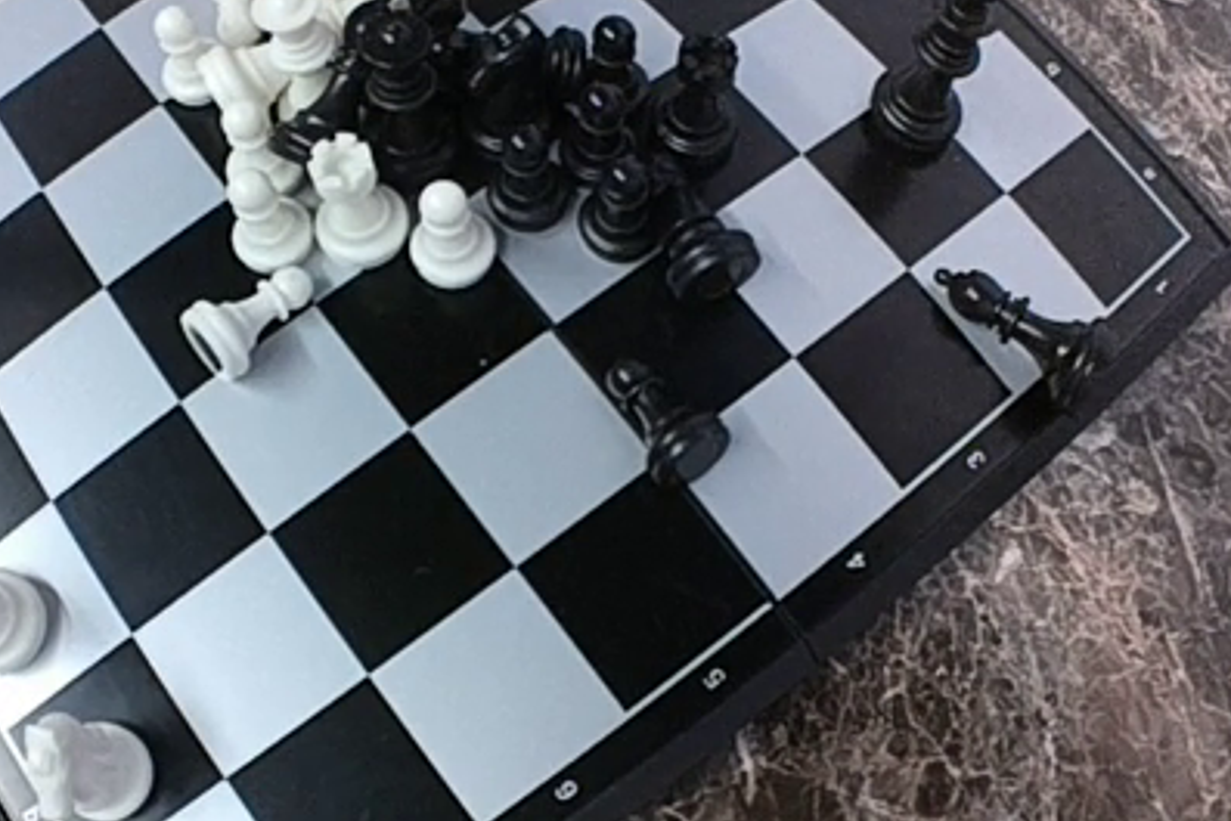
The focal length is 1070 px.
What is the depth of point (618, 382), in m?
0.187
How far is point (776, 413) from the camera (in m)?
0.187
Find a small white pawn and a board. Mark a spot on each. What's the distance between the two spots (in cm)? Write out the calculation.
Small white pawn: pixel (451, 252), depth ≈ 19.0 cm
Board: pixel (410, 633), depth ≈ 18.3 cm
Gap across the image ≈ 6.9 cm
Depth gap = 19.0 − 18.3 = 0.7 cm
Distance = √(gap across the image² + depth gap²) = √(6.9² + 0.7²) = 6.9 cm
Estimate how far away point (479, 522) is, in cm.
18.7
